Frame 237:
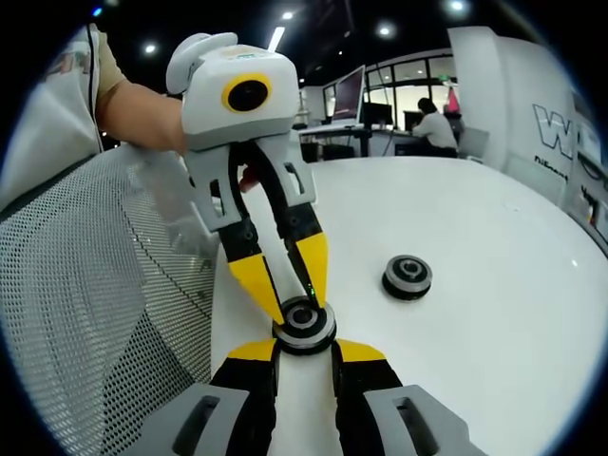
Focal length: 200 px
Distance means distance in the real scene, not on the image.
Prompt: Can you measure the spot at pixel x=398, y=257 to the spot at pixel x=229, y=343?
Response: The distance is about 6.2 inches.

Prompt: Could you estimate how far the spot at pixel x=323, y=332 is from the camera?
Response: The depth is 4.6 inches.

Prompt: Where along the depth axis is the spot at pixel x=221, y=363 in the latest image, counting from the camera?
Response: 4.5 inches, roughly.

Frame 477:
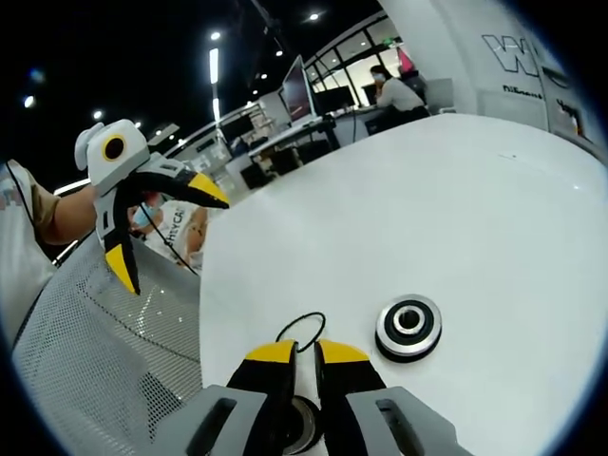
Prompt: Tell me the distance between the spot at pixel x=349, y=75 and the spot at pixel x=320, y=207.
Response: Just about 145.6 inches.

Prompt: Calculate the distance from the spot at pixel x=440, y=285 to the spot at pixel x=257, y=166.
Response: Close to 129.8 inches.

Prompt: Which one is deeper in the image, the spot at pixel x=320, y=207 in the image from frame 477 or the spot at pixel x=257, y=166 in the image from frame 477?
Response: My answer is the spot at pixel x=257, y=166 in the image from frame 477.

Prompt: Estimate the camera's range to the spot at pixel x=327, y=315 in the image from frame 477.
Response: 5.9 inches or so.

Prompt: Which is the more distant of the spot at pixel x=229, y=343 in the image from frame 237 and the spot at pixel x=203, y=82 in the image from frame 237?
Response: That's the spot at pixel x=229, y=343 in the image from frame 237.

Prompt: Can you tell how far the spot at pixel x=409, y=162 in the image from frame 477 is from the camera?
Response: The spot at pixel x=409, y=162 in the image from frame 477 sits about 12.5 inches away.

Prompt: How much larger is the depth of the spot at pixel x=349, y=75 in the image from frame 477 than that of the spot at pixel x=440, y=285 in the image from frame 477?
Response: Just about 95.4 inches.

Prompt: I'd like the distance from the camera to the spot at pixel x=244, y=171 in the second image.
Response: Its depth is about 117.9 inches.

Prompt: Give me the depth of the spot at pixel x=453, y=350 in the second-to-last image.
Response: Estimated at 3.9 inches.

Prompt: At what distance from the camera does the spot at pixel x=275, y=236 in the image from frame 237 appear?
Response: Approximately 9.8 inches.

